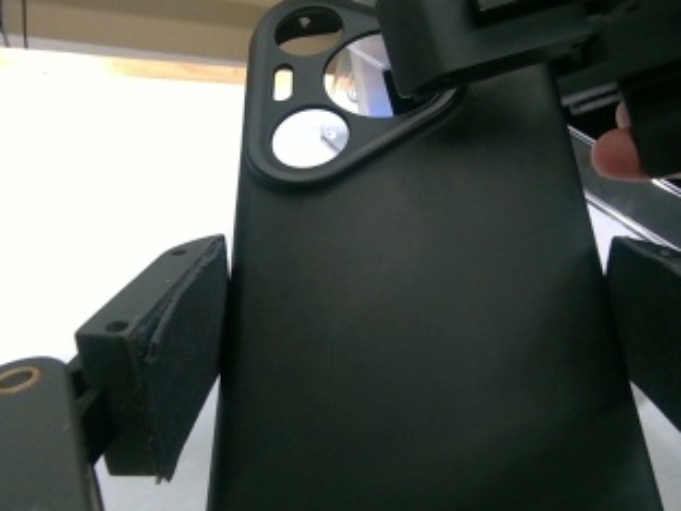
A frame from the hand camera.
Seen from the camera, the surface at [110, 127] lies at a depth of 29.2 cm.
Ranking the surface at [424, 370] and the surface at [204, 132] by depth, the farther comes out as the surface at [204, 132].
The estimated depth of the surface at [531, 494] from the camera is 7.6 cm.
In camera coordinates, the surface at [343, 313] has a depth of 8.9 cm.
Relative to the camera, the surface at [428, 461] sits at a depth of 7.9 cm.
